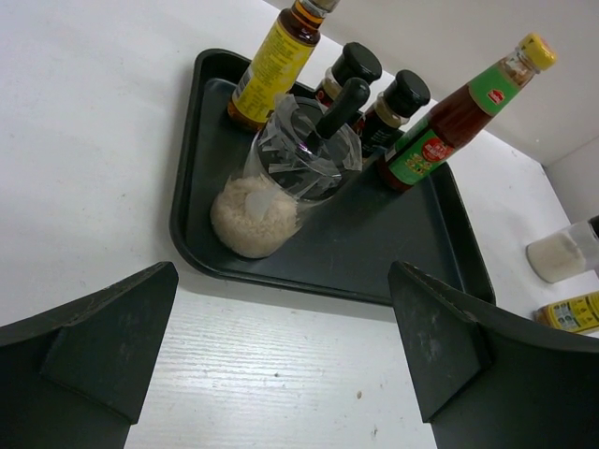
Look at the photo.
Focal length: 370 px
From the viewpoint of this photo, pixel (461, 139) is 14 inches away.
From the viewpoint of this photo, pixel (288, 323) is 11 inches away.
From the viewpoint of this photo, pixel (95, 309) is 4 inches away.
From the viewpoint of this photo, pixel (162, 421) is 8 inches away.
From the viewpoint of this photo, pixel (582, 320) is 16 inches away.
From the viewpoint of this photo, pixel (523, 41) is 12 inches away.
